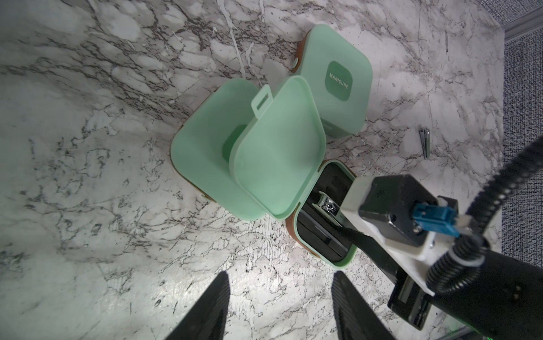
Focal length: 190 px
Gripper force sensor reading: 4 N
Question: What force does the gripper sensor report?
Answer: 4 N

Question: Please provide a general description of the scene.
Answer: Pale green boxes with rounded corners are grouped on a marble-patterned surface, and one of them stands open to reveal a dark interior. A black and white mechanical arm with a coiled black cable extends in from the right. A small metallic object lies on the surface nearby.

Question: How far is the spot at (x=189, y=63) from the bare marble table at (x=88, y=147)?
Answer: 11.0 centimeters.

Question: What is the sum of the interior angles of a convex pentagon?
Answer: 540 degrees

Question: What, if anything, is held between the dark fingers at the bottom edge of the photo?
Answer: Nothing is held between those fingers.

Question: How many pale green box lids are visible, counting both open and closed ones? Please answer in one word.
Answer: Three

